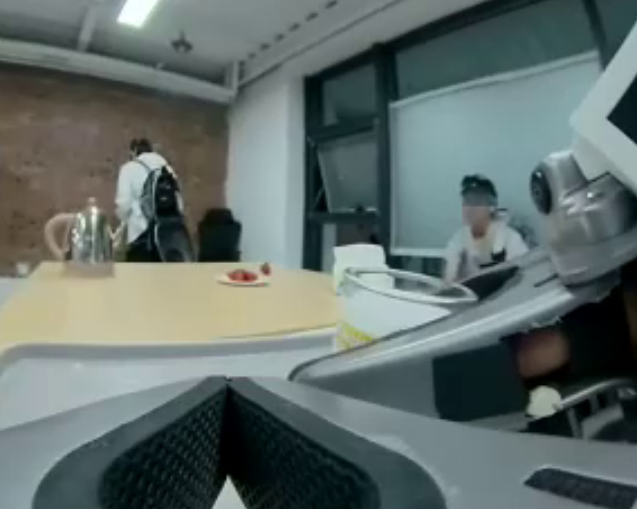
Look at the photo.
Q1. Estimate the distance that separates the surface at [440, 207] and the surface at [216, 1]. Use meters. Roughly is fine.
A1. ~2.5 metres.

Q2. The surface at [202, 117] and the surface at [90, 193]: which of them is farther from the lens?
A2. The surface at [202, 117].

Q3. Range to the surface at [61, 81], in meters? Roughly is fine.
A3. ~2.4 metres.

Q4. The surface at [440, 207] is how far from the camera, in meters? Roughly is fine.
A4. ~2.6 metres.

